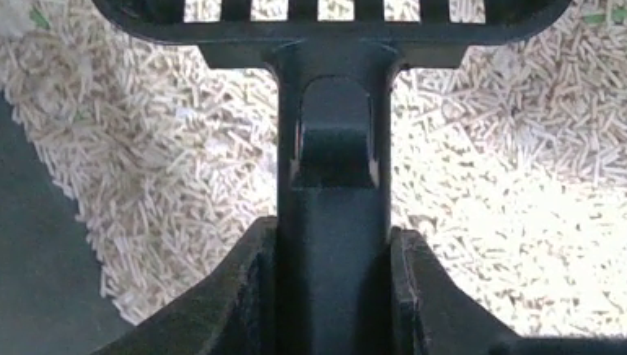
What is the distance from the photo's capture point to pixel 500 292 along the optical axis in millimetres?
223

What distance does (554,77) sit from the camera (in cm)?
19.8

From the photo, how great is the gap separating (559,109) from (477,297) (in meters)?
0.07

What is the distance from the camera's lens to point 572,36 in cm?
19.3

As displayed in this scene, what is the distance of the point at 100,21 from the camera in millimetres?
206

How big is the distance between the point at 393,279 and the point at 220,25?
6.0 cm

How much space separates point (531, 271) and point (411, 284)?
0.12m

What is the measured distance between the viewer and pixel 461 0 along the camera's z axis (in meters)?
0.19

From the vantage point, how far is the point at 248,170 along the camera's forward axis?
0.706ft

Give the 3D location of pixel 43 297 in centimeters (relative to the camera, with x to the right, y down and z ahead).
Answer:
(-7.9, 3.5, 21.6)

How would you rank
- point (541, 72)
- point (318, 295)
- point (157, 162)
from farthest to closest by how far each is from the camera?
point (157, 162) → point (541, 72) → point (318, 295)

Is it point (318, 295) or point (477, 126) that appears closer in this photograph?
point (318, 295)

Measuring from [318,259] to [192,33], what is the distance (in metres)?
0.05

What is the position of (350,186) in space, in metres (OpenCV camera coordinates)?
(0.007, 0.002, 0.127)

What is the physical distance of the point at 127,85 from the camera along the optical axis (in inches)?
8.29

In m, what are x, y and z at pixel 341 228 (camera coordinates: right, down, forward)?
(0.005, 0.009, 0.126)

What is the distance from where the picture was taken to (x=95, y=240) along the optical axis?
0.24m

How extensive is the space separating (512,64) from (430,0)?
0.05 meters

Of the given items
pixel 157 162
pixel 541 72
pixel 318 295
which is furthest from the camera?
pixel 157 162

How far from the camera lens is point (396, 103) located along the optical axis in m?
0.21

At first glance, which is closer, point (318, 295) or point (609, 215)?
point (318, 295)
